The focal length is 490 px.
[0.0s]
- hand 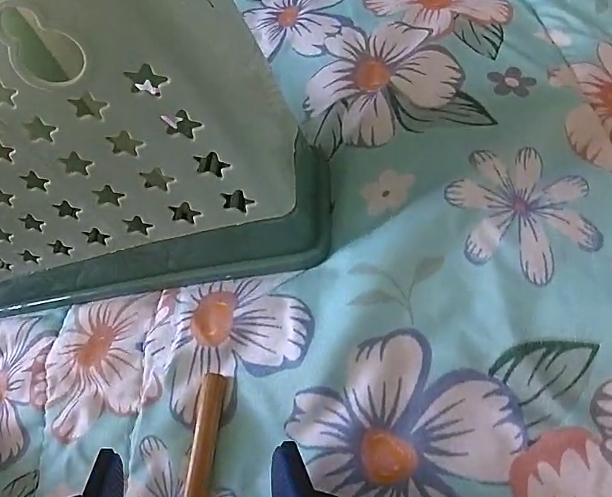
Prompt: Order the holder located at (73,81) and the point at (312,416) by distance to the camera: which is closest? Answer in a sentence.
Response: In the comparison between the holder located at (73,81) and the point at (312,416), the closer to the camera is the holder located at (73,81).

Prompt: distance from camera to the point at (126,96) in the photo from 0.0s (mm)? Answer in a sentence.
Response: The depth of the point at (126,96) in the photo from 0.0s is 114 millimetres.

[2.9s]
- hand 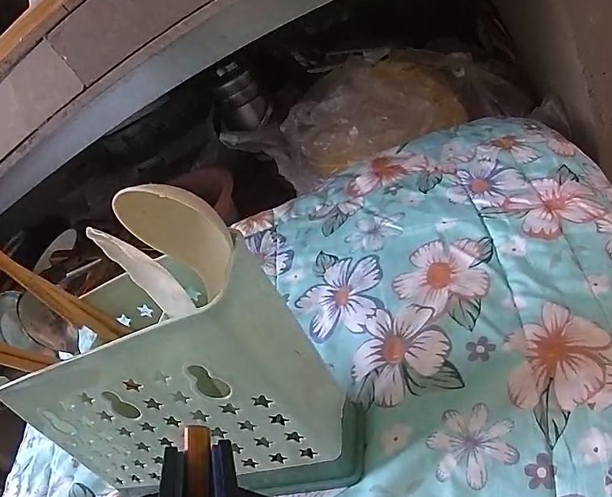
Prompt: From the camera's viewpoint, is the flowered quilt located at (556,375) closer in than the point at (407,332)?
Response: yes

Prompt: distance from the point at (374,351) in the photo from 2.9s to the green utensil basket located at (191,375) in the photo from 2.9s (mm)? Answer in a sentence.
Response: As the crow flies, the point at (374,351) in the photo from 2.9s to the green utensil basket located at (191,375) in the photo from 2.9s is 139 millimetres.

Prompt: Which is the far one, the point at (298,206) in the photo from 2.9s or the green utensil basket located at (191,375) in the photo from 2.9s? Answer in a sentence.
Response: Comparing the point at (298,206) in the photo from 2.9s with the green utensil basket located at (191,375) in the photo from 2.9s, the object at greater depth is the point at (298,206) in the photo from 2.9s.

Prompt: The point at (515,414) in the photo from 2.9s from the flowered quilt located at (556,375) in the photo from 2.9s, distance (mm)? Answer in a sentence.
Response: As the crow flies, the point at (515,414) in the photo from 2.9s to the flowered quilt located at (556,375) in the photo from 2.9s is 31 millimetres.

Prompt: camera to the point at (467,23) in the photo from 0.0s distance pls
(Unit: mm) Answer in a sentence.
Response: From the look of it, the point at (467,23) in the photo from 0.0s is 192 millimetres from the camera.

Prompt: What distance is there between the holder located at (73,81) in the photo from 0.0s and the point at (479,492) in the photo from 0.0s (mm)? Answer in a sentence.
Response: distance from the holder located at (73,81) in the photo from 0.0s to the point at (479,492) in the photo from 0.0s is roughly 147 millimetres

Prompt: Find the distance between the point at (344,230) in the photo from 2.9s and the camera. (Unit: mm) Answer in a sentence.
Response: Looking through the camera, the point at (344,230) in the photo from 2.9s is about 421 millimetres away.

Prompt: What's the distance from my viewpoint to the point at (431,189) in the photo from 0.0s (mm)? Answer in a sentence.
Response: The depth of the point at (431,189) in the photo from 0.0s is 155 millimetres.

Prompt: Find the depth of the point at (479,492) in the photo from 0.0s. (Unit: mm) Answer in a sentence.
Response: Measured from the camera, the point at (479,492) in the photo from 0.0s is 110 millimetres away.

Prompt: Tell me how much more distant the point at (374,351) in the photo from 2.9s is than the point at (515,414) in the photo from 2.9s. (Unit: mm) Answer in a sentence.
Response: From the viewpoint, the point at (374,351) in the photo from 2.9s is farther than the point at (515,414) in the photo from 2.9s by approximately 85 millimetres.

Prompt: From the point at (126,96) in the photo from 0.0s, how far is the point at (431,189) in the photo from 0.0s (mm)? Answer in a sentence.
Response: The distance of the point at (126,96) in the photo from 0.0s from the point at (431,189) in the photo from 0.0s is about 96 millimetres.

